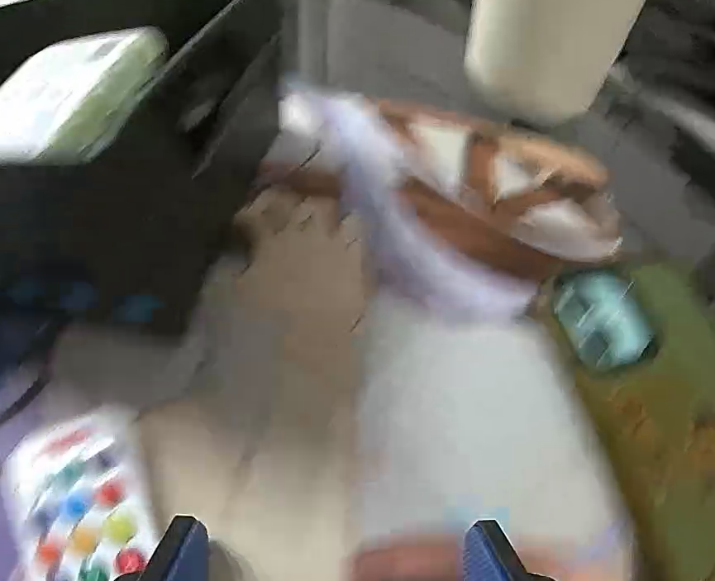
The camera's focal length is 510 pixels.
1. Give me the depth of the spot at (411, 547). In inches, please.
5.0 inches or so.
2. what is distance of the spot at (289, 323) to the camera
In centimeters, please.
Roughly 16.9 centimeters from the viewpoint.
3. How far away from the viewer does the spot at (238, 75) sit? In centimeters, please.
15.9 centimeters.
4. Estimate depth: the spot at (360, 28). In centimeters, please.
Approximately 32.9 centimeters.
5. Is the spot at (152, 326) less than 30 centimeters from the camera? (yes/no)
Yes
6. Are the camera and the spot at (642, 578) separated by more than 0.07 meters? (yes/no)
Yes
